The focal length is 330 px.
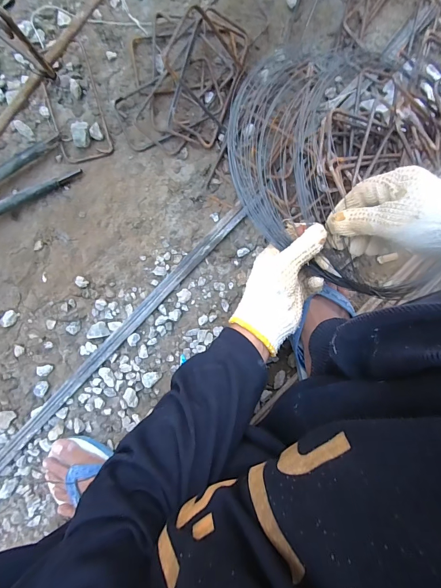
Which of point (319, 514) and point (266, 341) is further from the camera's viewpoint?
point (266, 341)

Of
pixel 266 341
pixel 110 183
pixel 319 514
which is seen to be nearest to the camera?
pixel 319 514

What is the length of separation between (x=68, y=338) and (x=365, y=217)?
0.448 m

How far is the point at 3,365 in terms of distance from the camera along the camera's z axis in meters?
0.512

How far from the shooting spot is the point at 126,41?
1.468 ft

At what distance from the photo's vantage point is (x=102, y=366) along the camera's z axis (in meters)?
0.510

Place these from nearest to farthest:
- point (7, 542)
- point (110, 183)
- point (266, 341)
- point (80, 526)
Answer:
1. point (80, 526)
2. point (266, 341)
3. point (110, 183)
4. point (7, 542)

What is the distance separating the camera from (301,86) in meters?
0.464

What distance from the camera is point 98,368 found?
0.508 meters

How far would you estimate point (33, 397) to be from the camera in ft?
1.705

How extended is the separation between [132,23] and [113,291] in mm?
373

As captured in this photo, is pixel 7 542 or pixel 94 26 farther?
pixel 7 542

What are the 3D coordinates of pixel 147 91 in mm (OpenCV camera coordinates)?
(-101, -279, 449)

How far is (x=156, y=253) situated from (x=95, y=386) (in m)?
0.232

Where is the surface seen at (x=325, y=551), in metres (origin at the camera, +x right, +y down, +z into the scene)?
(0.042, 0.104, 0.131)

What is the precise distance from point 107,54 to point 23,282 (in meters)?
0.349

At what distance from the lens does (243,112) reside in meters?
0.472

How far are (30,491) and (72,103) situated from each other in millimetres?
603

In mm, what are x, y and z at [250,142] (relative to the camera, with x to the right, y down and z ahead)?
(45, -223, 480)

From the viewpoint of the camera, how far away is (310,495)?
154mm

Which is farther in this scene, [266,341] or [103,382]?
[103,382]

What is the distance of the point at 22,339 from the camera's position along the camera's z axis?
0.510 metres
